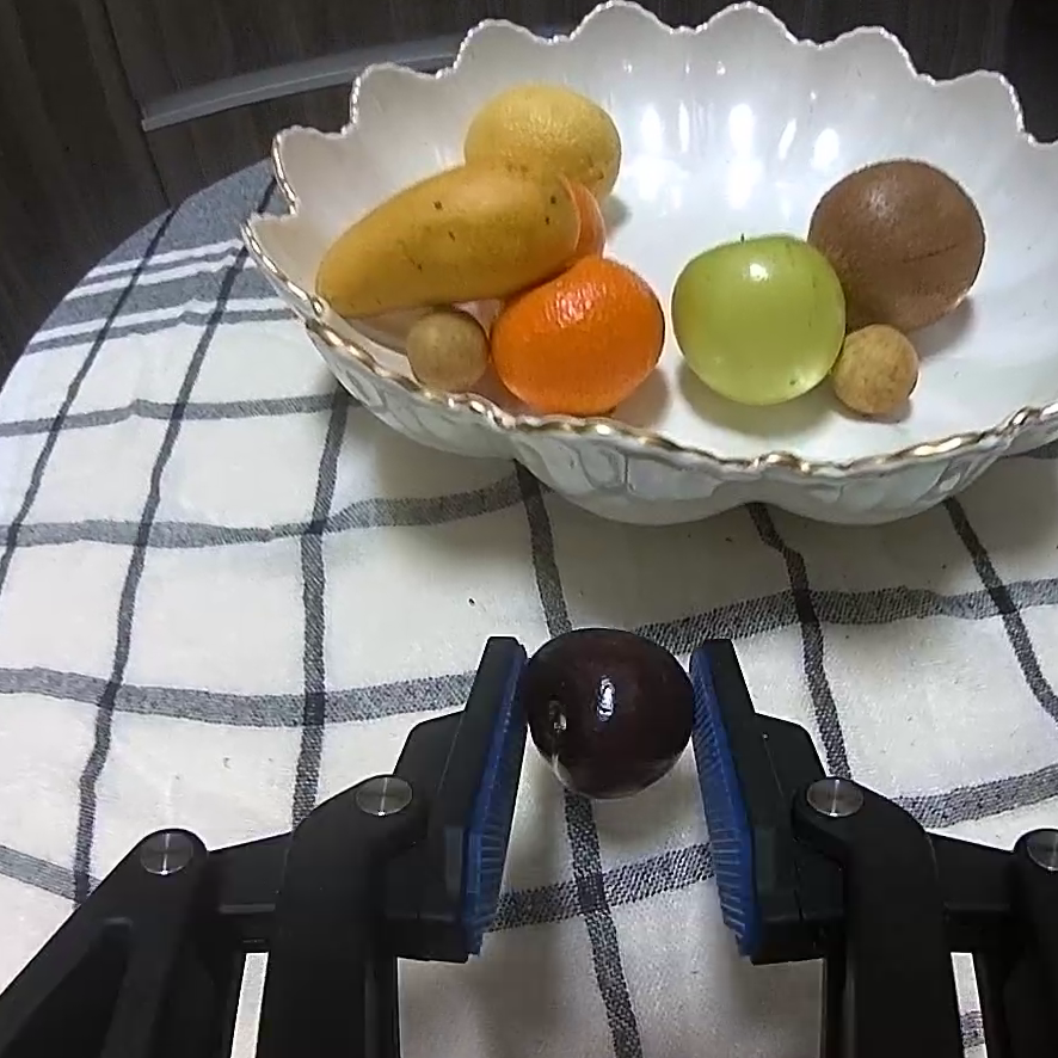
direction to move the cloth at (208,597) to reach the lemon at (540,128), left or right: right
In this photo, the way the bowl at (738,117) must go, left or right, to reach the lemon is left.
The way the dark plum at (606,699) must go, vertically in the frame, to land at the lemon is up.
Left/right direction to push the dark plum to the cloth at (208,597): left.
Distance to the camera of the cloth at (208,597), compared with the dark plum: farther.
